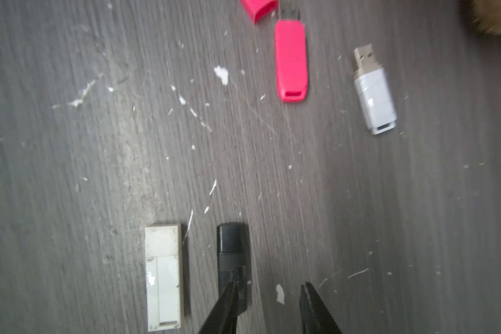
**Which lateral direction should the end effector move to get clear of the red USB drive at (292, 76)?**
left

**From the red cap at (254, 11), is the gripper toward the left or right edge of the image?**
right

